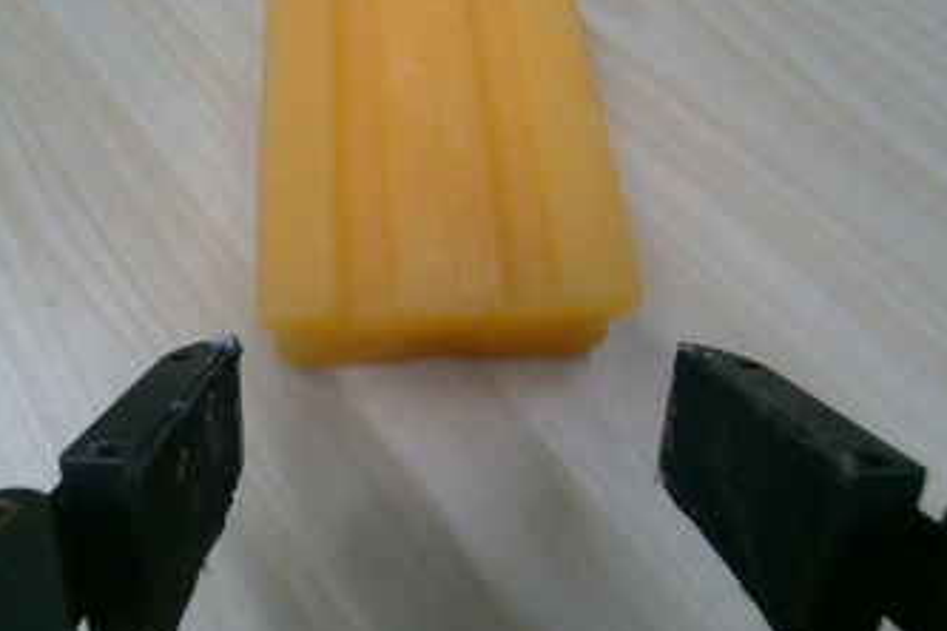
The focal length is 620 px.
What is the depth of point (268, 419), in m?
0.14
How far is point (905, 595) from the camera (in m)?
0.06
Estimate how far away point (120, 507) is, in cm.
6.4
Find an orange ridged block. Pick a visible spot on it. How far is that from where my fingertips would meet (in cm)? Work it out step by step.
Where the fingertips would meet: at (440, 365), depth: about 11.2 cm
Orange ridged block: at (445, 240), depth: about 12.1 cm
Forward = object depth - fingertip depth = 12.1 - 11.2 = 0.9 cm
Right of the fingertips: about 0.2 cm
Down from the fingertips: about -2.4 cm
Total distance = sqrt(forward^2 + right^2 + down^2) = sqrt(0.9^2 + 0.2^2 + (-2.4)^2) = 2.6 cm
